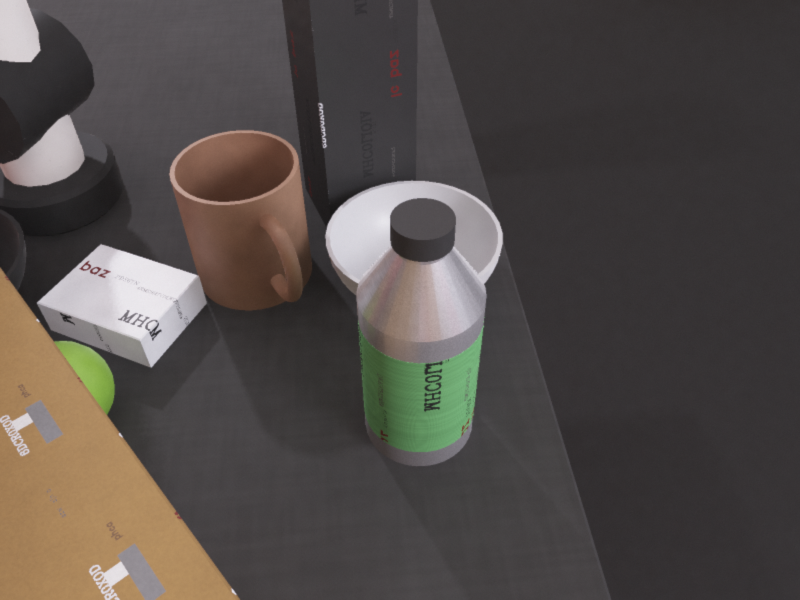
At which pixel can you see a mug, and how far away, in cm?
(248, 225), 44.8 cm

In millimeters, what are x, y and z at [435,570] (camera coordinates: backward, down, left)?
(-371, 140, -18)

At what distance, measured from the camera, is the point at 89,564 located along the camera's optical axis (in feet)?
0.493

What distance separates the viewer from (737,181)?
5.392ft

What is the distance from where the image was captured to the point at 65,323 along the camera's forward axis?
1.550 feet

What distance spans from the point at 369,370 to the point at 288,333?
5.07 inches

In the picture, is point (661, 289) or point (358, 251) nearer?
point (358, 251)

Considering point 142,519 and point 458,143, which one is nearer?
point 142,519

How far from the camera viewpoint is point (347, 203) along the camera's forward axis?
0.510m

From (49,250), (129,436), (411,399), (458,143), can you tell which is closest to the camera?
(411,399)

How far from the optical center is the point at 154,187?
1.973 ft

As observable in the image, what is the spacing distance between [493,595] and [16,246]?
15.54 inches

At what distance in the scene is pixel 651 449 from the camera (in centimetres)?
114.9

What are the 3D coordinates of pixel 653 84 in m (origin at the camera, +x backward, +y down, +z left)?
(-1.952, -0.588, -0.691)

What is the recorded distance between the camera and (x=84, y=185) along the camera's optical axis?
548 millimetres

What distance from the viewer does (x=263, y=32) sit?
31.50 inches

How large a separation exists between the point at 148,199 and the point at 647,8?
214.1cm

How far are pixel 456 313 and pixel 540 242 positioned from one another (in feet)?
3.943
